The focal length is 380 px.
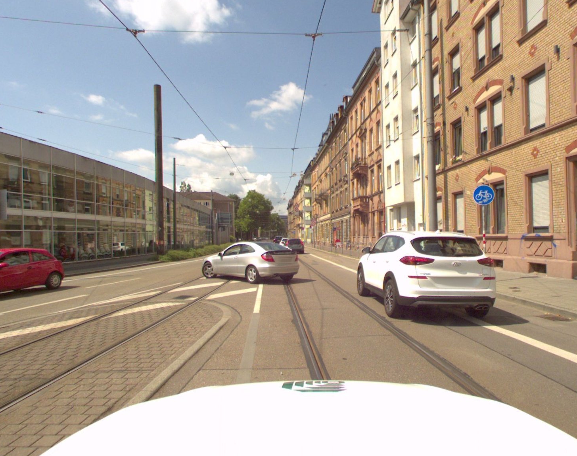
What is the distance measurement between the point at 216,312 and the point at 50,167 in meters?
21.0

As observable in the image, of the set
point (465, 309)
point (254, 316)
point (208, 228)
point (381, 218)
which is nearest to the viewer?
point (465, 309)

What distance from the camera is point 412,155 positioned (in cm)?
2284

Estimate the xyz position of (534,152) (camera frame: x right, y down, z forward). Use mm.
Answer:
(8078, -2448, 12200)

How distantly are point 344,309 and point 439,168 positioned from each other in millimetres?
14017

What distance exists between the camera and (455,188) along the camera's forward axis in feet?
58.1

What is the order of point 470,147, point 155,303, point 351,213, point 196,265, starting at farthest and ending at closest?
point 351,213 > point 196,265 > point 470,147 > point 155,303

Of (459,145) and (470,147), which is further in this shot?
(459,145)

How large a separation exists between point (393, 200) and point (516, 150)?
38.7 ft

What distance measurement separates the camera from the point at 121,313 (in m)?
8.28

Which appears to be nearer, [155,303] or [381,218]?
[155,303]

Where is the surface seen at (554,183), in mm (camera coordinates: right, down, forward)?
(8177, -1335, 11382)

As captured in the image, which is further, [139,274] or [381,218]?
[381,218]

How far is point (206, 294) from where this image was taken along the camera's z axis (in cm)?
1064

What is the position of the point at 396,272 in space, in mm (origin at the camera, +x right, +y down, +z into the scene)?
(1945, 776, 6725)

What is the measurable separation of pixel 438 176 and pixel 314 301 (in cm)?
1336

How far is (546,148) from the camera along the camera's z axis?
1166 cm

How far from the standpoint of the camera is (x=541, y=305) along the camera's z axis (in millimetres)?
7810

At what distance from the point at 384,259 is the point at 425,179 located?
14947mm

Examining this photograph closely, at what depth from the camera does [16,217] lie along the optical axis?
22.1 meters

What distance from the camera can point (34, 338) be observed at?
6.27m

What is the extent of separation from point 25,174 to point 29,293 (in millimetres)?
15059

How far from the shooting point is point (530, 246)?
41.0ft
